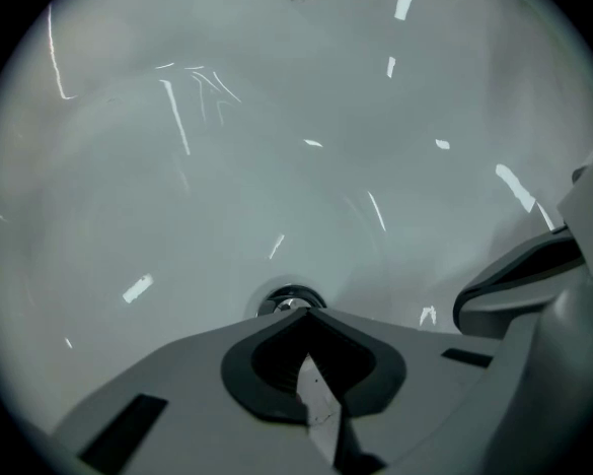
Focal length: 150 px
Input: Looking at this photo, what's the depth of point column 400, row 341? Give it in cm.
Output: around 5.4 cm
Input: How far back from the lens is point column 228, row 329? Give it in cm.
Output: around 7.2 cm
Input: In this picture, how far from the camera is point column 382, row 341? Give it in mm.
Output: around 57 mm
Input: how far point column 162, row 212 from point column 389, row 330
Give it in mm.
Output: around 203 mm
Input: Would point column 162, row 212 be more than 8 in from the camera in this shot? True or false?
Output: false
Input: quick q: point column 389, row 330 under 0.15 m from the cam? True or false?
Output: true
